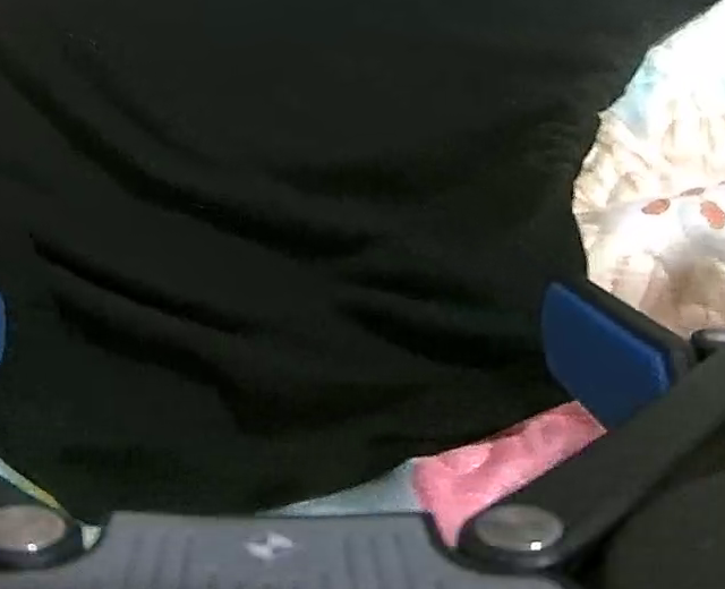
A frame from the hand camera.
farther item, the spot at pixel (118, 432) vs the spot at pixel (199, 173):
the spot at pixel (199, 173)
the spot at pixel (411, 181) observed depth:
30 cm
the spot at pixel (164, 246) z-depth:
29 cm
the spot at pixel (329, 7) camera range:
34 cm
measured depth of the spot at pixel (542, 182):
29 cm
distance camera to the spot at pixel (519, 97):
31 cm
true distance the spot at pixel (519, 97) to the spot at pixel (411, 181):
5 cm
